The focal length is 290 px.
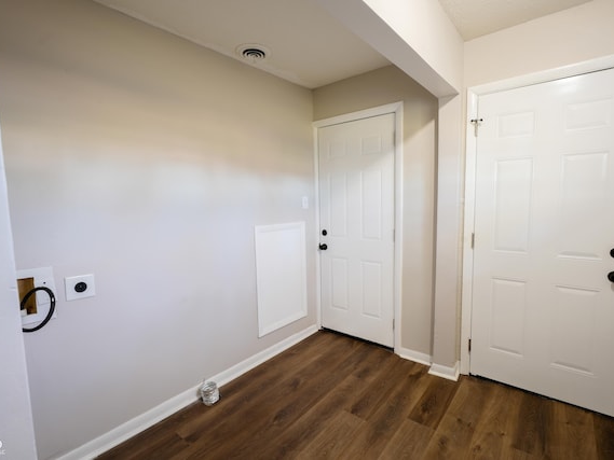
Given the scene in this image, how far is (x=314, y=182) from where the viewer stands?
298 cm

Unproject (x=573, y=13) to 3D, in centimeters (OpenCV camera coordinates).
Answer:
(157, -127, 167)

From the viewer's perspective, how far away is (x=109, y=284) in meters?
1.69

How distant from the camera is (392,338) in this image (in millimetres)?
2638

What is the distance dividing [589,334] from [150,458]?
106 inches

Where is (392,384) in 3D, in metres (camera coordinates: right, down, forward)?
(0.64, 1.16, 2.19)

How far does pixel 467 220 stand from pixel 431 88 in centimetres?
97

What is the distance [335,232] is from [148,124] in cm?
178

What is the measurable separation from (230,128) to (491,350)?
2547 millimetres

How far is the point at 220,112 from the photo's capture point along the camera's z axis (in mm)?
2167

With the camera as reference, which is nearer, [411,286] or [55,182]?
[55,182]

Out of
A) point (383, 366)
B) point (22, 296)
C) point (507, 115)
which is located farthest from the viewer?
point (383, 366)

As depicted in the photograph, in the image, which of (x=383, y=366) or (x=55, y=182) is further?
(x=383, y=366)

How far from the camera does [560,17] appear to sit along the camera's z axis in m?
1.71

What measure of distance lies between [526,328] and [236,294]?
210cm

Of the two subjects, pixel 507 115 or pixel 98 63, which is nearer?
pixel 98 63

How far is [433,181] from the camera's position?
7.43ft

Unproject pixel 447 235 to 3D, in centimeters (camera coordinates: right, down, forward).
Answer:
(106, 4, 218)

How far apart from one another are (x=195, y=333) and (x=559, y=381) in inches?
96.9

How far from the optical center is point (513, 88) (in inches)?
74.8

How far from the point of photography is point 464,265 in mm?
2175

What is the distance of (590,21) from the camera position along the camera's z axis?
1636 millimetres

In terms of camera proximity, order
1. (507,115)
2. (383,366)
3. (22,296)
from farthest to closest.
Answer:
(383,366), (507,115), (22,296)
